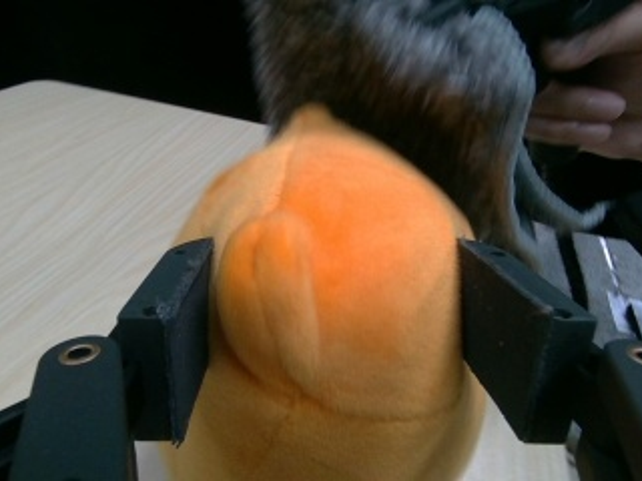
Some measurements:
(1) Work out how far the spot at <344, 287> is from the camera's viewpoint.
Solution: 8.3 cm
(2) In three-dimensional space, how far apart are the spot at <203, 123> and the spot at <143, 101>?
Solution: 9.7 cm
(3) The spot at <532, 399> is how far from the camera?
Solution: 7.3 cm
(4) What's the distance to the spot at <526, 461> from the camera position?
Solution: 20.2 cm
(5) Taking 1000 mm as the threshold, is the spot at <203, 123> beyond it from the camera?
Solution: No
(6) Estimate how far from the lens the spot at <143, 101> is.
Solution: 51.2 cm
